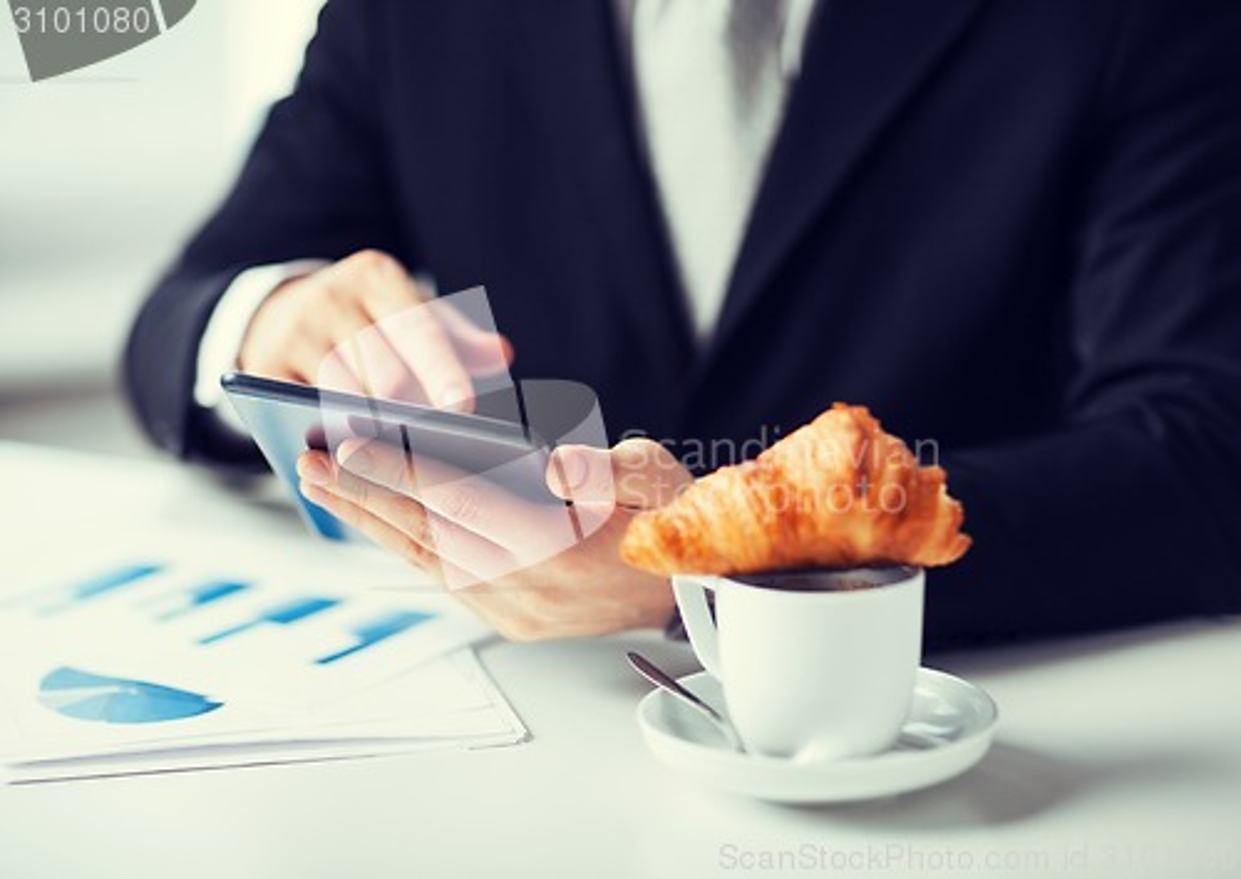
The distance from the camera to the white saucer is 94.0 centimetres.
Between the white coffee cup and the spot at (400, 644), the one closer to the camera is the white coffee cup.
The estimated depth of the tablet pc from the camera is 102.6 centimetres.
